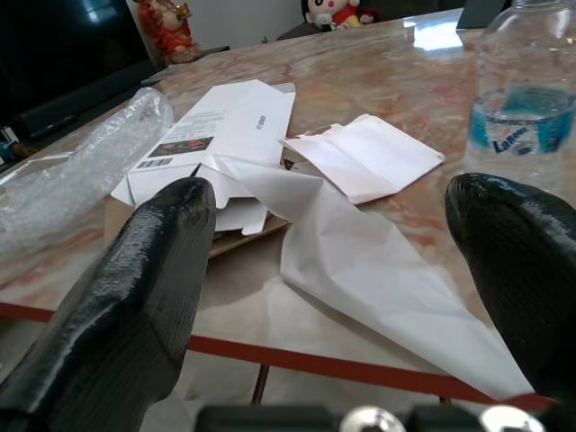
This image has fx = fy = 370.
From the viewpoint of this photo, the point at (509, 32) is 182 mm away.
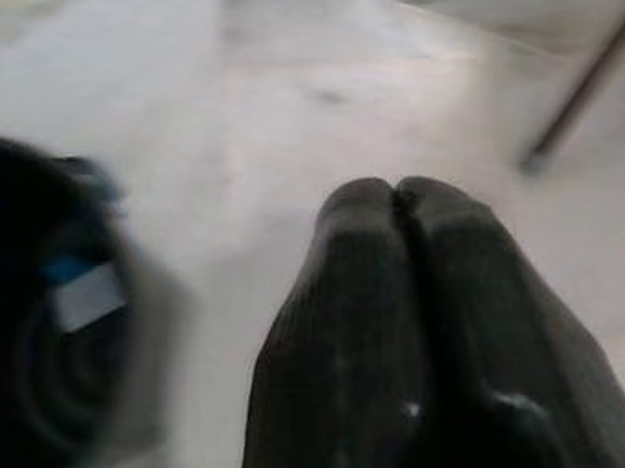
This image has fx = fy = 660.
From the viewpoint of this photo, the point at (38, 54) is 843 mm away.
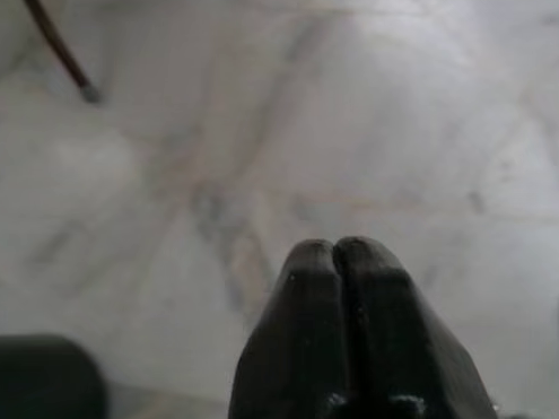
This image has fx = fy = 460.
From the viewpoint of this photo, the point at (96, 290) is 774 mm away.
